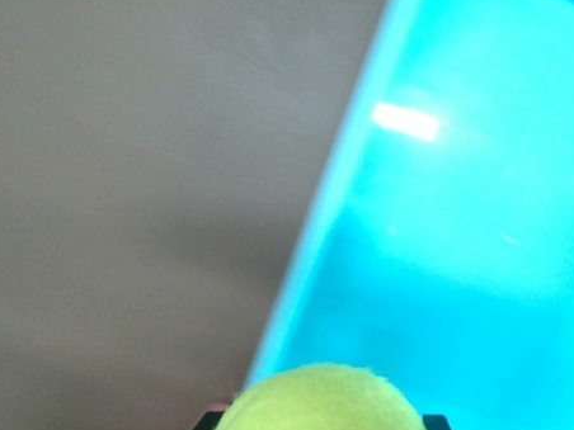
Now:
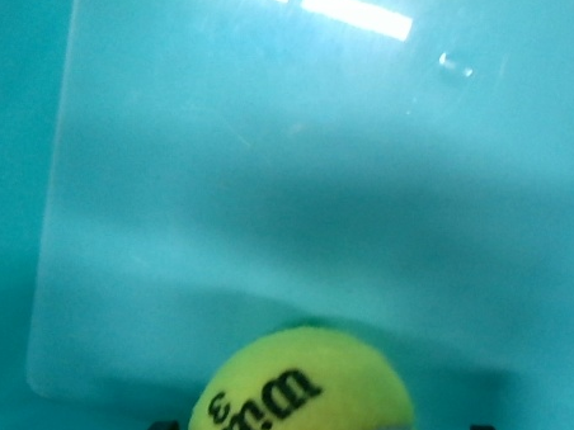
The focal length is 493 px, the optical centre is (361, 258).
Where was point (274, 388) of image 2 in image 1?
moved
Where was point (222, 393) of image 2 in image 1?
moved
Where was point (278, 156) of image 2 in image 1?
[418, 271]
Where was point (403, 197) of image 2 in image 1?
[476, 294]
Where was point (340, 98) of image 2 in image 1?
[451, 246]
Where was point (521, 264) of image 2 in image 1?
[533, 331]
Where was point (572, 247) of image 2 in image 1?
[559, 324]
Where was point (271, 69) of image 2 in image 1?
[420, 231]
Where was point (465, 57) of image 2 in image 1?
[510, 231]
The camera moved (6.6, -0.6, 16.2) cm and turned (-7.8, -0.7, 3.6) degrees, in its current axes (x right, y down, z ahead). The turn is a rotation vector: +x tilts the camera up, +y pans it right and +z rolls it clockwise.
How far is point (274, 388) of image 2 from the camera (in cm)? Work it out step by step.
Match in image 1: it moved, so can't triangulate
Depth ~ 13.1 cm
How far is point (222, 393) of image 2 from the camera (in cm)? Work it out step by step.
Match in image 1: it moved, so can't triangulate
Depth ~ 13.5 cm
